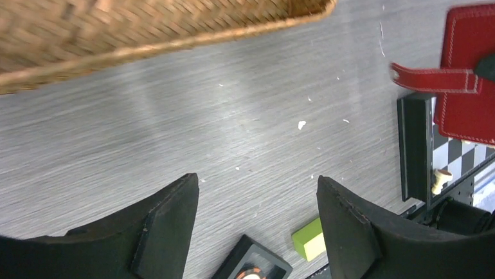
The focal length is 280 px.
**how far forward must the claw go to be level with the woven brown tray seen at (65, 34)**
9.3 cm or so.

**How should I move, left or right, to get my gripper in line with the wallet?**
I'm going with right.

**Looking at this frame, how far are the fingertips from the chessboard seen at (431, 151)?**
Around 30.9 cm to the chessboard seen at (431, 151).

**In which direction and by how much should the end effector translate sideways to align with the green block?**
About 5.5 cm right, I think.

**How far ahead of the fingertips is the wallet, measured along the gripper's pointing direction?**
It's 9.3 cm.

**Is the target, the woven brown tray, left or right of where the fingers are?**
It's left for the woven brown tray.

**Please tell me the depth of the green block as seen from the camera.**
Roughly 30.7 cm.

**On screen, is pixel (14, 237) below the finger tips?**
Yes.

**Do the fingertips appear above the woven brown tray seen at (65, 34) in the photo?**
No.

